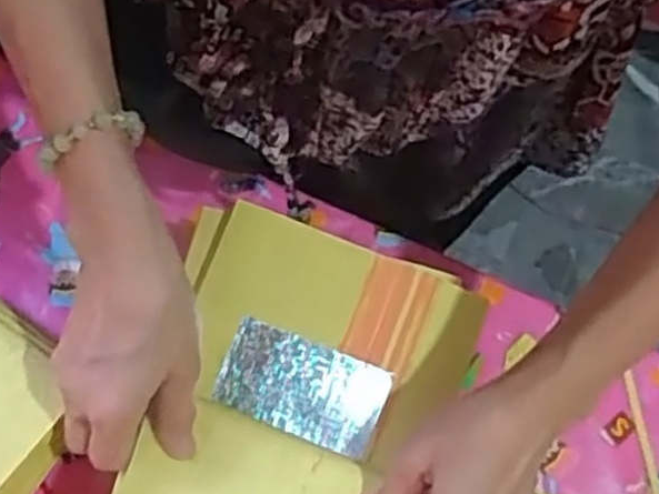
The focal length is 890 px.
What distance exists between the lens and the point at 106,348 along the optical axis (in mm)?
413

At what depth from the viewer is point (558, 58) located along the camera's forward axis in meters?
0.45

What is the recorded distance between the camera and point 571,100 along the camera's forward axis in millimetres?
590

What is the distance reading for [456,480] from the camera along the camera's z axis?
1.430 feet

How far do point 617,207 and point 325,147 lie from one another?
106.1 centimetres

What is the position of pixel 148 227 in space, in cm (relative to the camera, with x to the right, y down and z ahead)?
(-8.5, -0.9, 41.3)

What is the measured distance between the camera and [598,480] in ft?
1.93

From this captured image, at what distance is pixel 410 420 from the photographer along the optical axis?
1.654 ft

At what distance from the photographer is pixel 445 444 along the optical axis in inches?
17.43

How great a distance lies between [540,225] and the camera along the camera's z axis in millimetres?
1461

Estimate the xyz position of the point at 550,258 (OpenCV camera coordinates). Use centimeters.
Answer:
(34.7, 2.2, 145.6)

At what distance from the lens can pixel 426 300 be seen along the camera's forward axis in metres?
0.52

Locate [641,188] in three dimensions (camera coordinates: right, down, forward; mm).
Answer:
(486, -87, 1466)

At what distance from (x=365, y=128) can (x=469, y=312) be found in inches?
5.15
